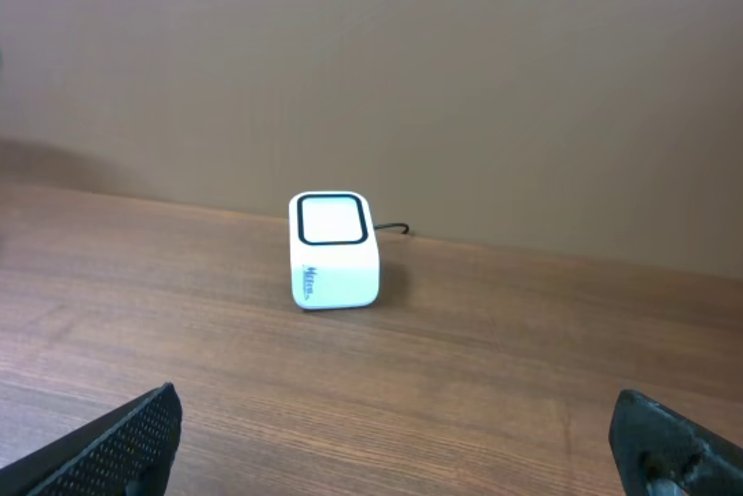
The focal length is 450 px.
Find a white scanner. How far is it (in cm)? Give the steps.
Location: (335, 250)
Endpoints: (290, 251), (376, 247)
Size in the image = √((376 - 290)² + (251 - 247)²) = 86 px
True size ≈ 8.6 cm
Depth = focal length · true size / size in the image = 450 · 8.6 / 86 = 45.0 cm
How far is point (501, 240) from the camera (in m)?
0.624
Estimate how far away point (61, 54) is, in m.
0.648
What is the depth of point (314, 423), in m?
0.325
